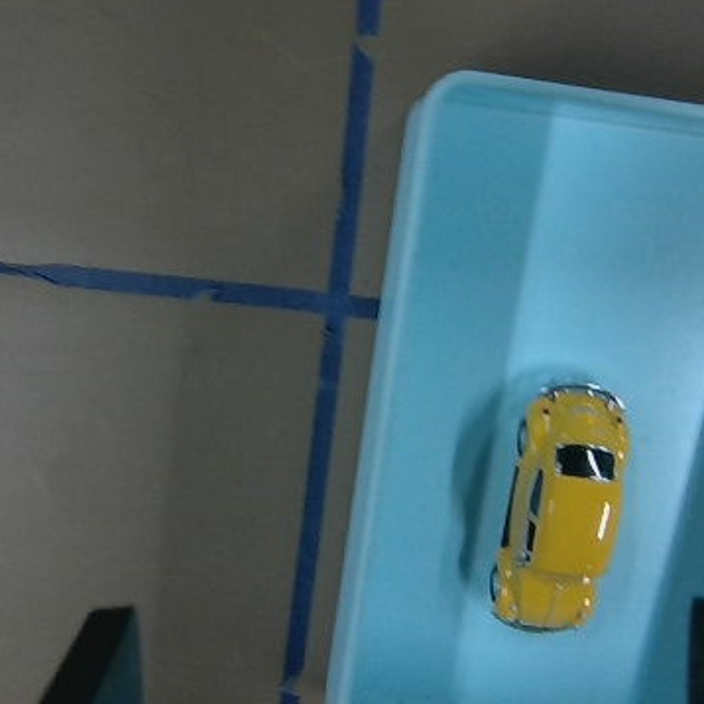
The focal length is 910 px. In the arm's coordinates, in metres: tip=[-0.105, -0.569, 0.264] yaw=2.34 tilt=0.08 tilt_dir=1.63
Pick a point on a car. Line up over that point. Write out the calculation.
Car: at (561, 526)
Going straight down, the gripper lands at: (332, 328)
Error right in the image ≈ 0.095 m
Error up in the image ≈ -0.084 m
Image right, in the arm's axes = (cos(yaw), sin(yaw)) = (cos(2.34), sin(2.34)) = (-0.696, 0.718)
Image up, in the arm's axes = (-sin(yaw), cos(yaw)) = (-0.718, -0.696)
Move = error right × image right + error up × image up = 0.095 × (-0.696, 0.718) + (-0.084) × (-0.718, -0.696) = (-0.006, 0.127) m
Goal = tip + move = (-0.105, -0.569) + (-0.006, 0.127) = (-0.111, -0.442) m
Distance to move = √((-0.006)² + 0.127²) = 0.127 m
Lined up before the move (within 0.02 m)? 0.127 ≥ 0.02, so no
